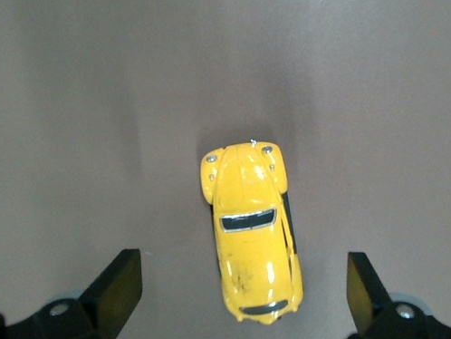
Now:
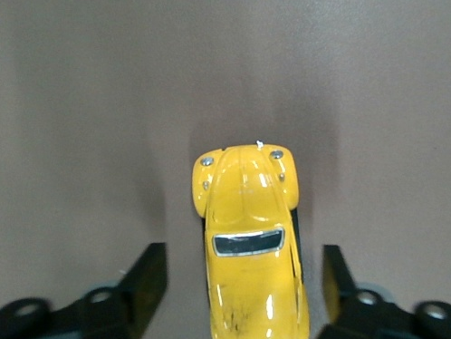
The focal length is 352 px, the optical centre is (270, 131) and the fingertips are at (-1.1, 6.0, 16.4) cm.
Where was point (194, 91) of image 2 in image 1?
[193, 97]
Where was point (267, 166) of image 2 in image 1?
[260, 159]
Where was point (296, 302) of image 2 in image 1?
[289, 266]
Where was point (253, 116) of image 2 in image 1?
[244, 117]
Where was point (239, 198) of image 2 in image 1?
[239, 187]
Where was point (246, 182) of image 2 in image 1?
[244, 173]
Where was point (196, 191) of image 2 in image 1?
[205, 183]
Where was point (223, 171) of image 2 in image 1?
[225, 166]
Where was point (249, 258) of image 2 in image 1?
[249, 232]
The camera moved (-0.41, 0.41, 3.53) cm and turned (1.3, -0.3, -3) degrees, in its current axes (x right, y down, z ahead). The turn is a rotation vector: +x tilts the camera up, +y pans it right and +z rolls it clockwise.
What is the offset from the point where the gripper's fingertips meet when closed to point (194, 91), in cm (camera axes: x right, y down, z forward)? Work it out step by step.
In image 1: (193, 97)
Lens distortion: small, but the parallax is too slight for a reliable depth
Depth ≈ 16.8 cm
Right of the camera = (x − centre x) × depth ÷ focal length = (194 − 270) × 16.8 ÷ 352 = -3.6 cm
Down from the camera = (y − centre y) × depth ÷ focal length = (91 − 131) × 16.8 ÷ 352 = -1.9 cm
Offset = (right, down, depth) − fingertips = (-3.6, -1.9, 16.8) − (-1.1, 6.0, 16.4) = (-2.5, -7.9, 0.4) cm
Would closing now pinch that exact spot? no
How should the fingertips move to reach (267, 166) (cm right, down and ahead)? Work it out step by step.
In image 1: (260, 159)
Lens distortion: small
Corrected for the turn = (260, 159) rotated by (-1.3, 0.3, 3) degrees = (260, 167)
Disparity in x = 260 − 267 = -7 px, too small to triangulate
Depth ≈ 15.1 cm
Right of the camera = (x − centre x) × depth ÷ focal length = (267 − 270) × 15.1 ÷ 352 = -0.1 cm
Down from the camera = (y − centre y) × depth ÷ focal length = (166 − 131) × 15.1 ÷ 352 = 1.5 cm
Offset = (right, down, depth) − fingertips = (-0.1, 1.5, 15.1) − (-1.1, 6.0, 16.4) = (1.0, -4.5, -1.3) cm
Would closing now pinch that exact spot? no
